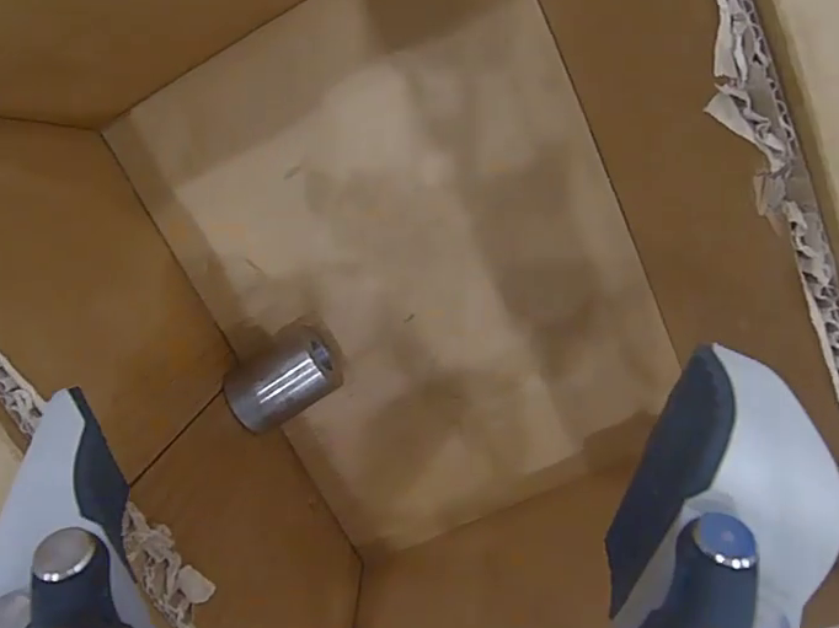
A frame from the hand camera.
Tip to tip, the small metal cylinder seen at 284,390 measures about 64 mm.
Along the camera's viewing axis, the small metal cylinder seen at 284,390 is 301 mm out.
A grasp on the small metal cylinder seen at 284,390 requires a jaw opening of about 36 mm.
